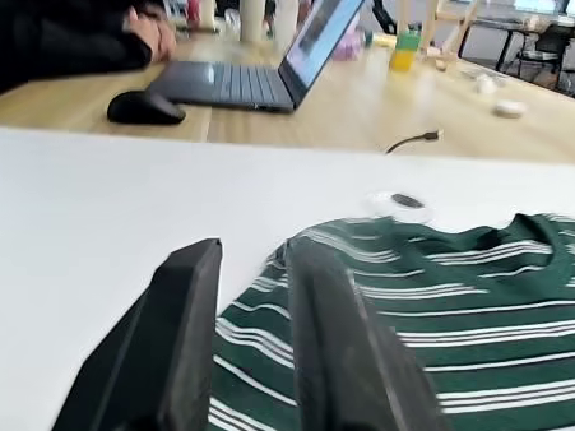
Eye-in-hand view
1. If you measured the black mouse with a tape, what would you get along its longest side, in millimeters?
85 mm
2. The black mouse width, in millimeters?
38 mm
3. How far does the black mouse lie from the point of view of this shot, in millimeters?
459 mm
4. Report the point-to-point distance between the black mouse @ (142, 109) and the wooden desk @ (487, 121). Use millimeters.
520 mm
